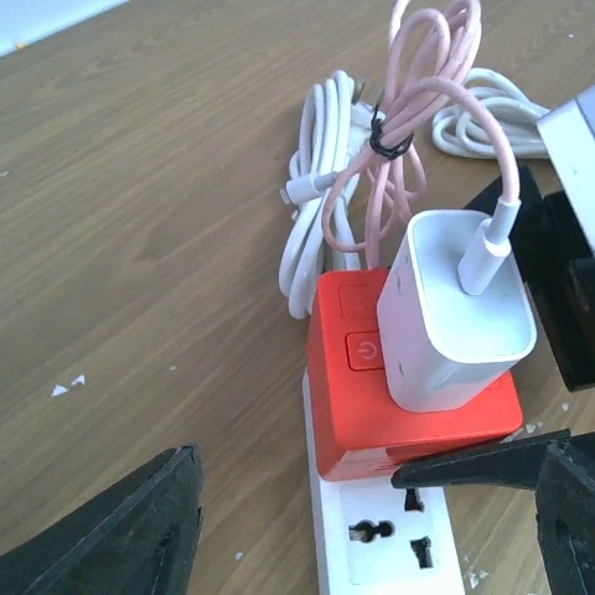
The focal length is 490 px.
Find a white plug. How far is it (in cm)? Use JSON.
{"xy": [453, 340], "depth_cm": 11.3}
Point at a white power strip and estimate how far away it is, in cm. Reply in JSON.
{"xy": [383, 538], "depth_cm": 18.0}
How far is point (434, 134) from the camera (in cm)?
33.2
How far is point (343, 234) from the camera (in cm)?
26.1
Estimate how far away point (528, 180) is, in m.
0.160
